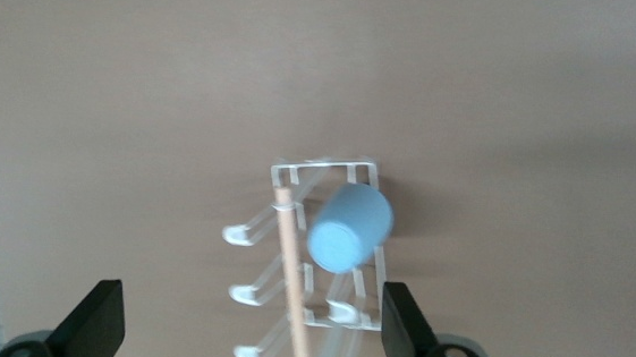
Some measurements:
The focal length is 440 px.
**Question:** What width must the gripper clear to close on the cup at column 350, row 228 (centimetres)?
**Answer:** 6.6 cm.

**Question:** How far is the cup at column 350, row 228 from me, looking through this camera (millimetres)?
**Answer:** 416 mm.

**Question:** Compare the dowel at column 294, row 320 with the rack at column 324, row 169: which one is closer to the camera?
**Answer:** The dowel.

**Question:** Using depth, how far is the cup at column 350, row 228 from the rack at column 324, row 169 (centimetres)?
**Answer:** 17.0 cm.

